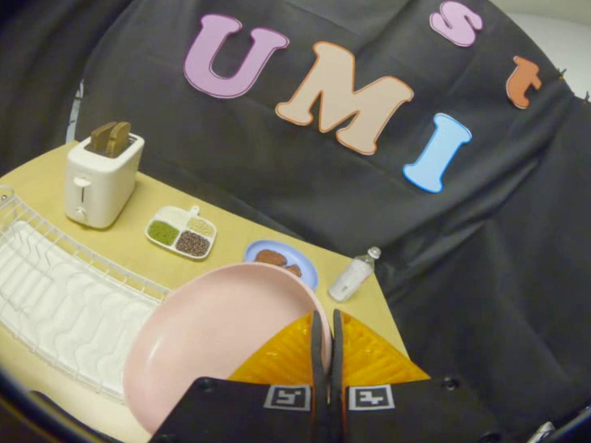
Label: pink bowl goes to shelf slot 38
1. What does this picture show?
A gripper with orange fingers is at the edge of a pink bowl over a yellow table with a toaster, a white rack and small dishes, in front of a black cloth with colorful letters.
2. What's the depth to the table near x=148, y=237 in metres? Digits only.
0.547
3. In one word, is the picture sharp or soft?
Soft
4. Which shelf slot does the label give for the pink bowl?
The label gives shelf slot 38.
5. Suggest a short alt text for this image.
Gripper holding a pink bowl
